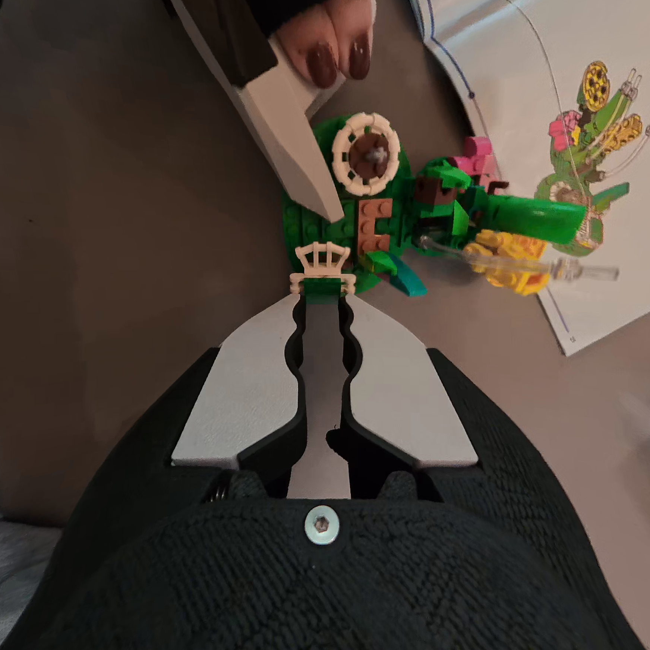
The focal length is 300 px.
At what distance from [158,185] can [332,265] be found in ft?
0.360

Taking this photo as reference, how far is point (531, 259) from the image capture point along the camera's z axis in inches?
4.70

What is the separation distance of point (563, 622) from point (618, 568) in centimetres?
27.2

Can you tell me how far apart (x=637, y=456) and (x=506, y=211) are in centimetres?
19.6

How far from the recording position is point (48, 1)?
142mm

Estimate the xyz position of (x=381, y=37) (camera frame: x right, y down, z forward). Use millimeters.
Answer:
(29, -148, 150)

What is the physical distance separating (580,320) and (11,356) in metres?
0.333

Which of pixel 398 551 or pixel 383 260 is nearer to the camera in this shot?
pixel 398 551

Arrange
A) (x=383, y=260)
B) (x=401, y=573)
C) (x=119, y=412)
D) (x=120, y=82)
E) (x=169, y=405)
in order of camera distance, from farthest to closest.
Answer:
(x=119, y=412), (x=120, y=82), (x=383, y=260), (x=169, y=405), (x=401, y=573)

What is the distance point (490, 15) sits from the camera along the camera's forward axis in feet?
0.479

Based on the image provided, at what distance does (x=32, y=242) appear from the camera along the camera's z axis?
0.161 m

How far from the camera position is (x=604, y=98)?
15.4 centimetres

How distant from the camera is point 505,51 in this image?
145 mm

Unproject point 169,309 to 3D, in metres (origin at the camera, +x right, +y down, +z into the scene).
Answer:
(-0.089, -0.009, 0.171)

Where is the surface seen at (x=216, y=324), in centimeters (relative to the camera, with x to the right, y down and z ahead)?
(-6.3, -0.1, 17.4)

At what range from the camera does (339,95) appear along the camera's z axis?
15.4 cm

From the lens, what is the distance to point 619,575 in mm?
213

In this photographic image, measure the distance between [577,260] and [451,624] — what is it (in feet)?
0.662

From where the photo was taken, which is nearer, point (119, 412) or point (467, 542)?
point (467, 542)

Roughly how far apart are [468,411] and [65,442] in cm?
22.4

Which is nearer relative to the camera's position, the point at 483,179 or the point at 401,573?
the point at 401,573

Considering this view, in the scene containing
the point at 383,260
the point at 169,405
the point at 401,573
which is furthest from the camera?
the point at 383,260

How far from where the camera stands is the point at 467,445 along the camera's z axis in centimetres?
6.7
